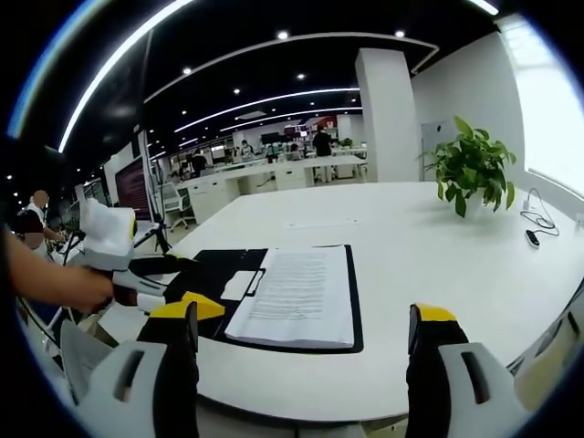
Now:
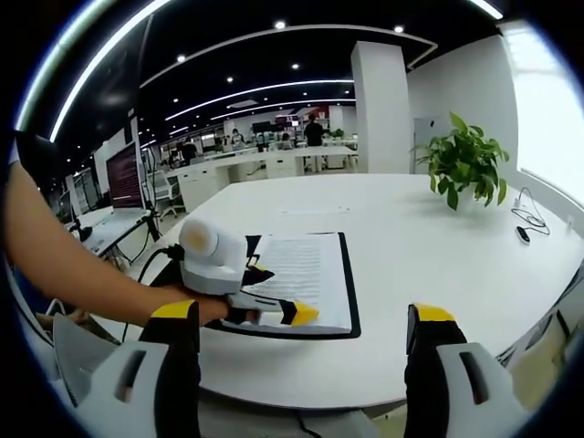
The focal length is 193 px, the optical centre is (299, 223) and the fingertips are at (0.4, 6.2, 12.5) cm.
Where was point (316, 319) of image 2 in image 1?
[318, 334]
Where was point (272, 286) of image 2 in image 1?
[276, 301]
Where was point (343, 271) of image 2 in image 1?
[348, 284]
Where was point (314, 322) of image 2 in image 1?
[316, 336]
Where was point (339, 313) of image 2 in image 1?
[342, 328]
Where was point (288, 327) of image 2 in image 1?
[291, 341]
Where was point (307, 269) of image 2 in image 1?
[311, 283]
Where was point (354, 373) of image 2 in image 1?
[355, 387]
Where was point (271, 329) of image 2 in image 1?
[274, 343]
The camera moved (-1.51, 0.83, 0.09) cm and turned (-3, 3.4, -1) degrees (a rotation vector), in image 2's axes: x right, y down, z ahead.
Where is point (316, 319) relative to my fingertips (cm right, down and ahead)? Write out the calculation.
Match in image 1: (318, 334)
Lens distortion: too large to triangulate
Depth ~ 27.1 cm
Right of the camera ~ 2.5 cm
Down from the camera ~ 14.8 cm
Offset = (right, down, depth) - fingertips = (2.5, 14.8, 27.1) - (0.4, 6.2, 12.5) = (2.1, 8.6, 14.6) cm
Between the fingers? no
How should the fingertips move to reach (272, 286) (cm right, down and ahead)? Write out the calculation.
Match in image 1: (276, 301)
Lens distortion: small
With the camera's turn undone = (276, 301) rotated by (3, -3.4, 1) degrees = (264, 290)
Shift in x = 264 - 272 = -8 px, too small to triangulate
Depth ~ 35.1 cm
Right of the camera ~ -5.2 cm
Down from the camera ~ 12.0 cm
Offset = (right, down, depth) - fingertips = (-5.2, 12.0, 35.1) - (0.4, 6.2, 12.5) = (-5.6, 5.8, 22.6) cm
Between the fingers? no
